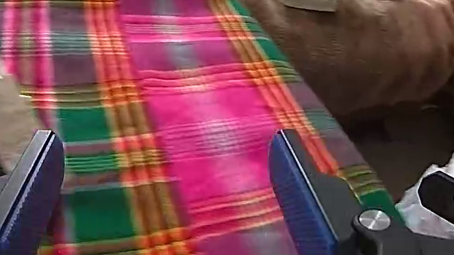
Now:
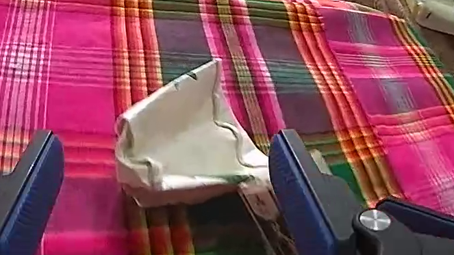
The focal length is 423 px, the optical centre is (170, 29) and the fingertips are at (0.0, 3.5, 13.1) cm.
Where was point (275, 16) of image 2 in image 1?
out of view
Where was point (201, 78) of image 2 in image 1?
out of view
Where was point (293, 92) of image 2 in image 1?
[67, 54]
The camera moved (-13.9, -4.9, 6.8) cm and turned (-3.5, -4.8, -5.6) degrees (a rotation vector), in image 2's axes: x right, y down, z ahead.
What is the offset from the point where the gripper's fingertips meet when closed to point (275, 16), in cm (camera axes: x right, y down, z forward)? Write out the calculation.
Same point in image 1: out of view, so can't triangulate
Depth by eye ≈ 32.9 cm
Right of the camera ≈ 8.4 cm
Down from the camera ≈ -1.0 cm
Offset = (right, down, depth) - fingertips = (8.4, -1.0, 32.9) - (0.0, 3.5, 13.1) = (8.4, -4.5, 19.8) cm
Would closing now pinch that exact spot? no
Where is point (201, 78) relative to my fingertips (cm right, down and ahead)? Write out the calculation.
Same point in image 1: out of view, so can't triangulate
Depth by eye ≈ 22.5 cm
Right of the camera = (x - centre x) × depth / focal length = (201 - 170) × 22.5 / 423 = 1.6 cm
Down from the camera = (y - centre y) × depth / focal length = (78 - 29) × 22.5 / 423 = 2.6 cm
Offset = (right, down, depth) - fingertips = (1.6, 2.6, 22.5) - (0.0, 3.5, 13.1) = (1.6, -0.9, 9.4) cm
Would closing now pinch that exact spot? no
